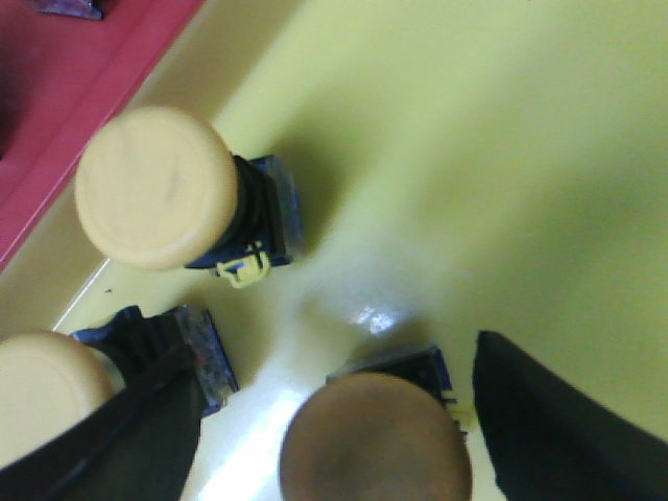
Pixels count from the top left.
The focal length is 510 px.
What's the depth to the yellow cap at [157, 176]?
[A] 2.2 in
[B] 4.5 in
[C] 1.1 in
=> B
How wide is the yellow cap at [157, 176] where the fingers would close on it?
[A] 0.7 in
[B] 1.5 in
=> B
